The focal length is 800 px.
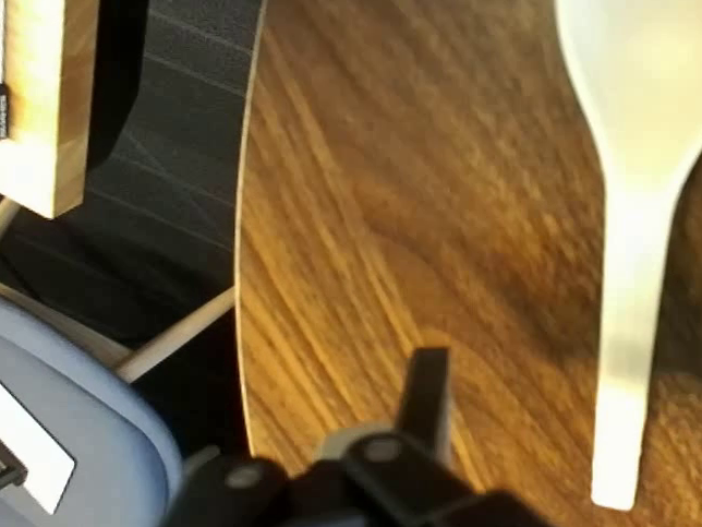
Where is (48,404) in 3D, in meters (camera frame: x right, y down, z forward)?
(-0.521, 0.249, 1.510)

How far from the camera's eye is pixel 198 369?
1.91 meters

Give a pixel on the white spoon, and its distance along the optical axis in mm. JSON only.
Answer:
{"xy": [651, 200], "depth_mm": 158}

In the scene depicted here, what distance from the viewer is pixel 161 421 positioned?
1.49 m

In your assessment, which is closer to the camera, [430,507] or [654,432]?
[430,507]

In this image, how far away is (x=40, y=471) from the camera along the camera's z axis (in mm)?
1621

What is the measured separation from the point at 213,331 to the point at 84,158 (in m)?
1.26

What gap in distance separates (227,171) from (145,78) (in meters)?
0.22

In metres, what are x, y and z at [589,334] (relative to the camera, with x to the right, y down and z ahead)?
(0.055, 0.016, 0.180)

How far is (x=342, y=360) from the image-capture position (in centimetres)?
21.9

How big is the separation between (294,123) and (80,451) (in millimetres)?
1469

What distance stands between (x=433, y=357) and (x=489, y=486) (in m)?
0.08

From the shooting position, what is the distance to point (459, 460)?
0.711 feet

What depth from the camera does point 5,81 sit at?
54.1 centimetres

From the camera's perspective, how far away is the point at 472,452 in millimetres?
213

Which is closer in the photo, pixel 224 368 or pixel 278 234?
pixel 278 234

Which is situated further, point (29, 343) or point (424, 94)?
point (29, 343)

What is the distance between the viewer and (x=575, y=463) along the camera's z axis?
199 millimetres
